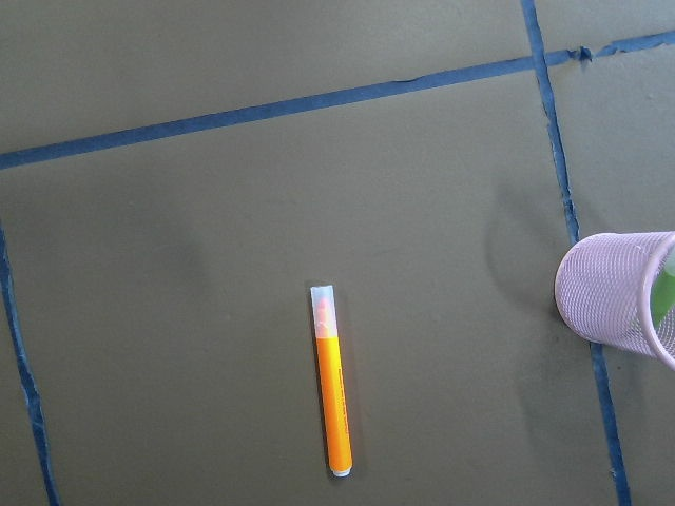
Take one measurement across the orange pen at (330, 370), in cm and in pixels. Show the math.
True size ≈ 13.3 cm
Edge pixels: (322, 287), (341, 477)
Size in pixels = √((341 − 322)² + (477 − 287)²) = 191 px
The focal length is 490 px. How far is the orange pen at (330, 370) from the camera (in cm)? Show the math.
Depth = focal length × true size ÷ size in pixels = 490 × 13.3 ÷ 191 = 34.1 cm
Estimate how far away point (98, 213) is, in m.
0.338
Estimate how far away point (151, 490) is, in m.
0.340
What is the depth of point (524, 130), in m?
0.361
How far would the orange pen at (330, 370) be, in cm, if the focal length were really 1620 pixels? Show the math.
Depth = focal length × true size ÷ size in pixels = 1620 × 13.3 ÷ 191 = 112.8 cm
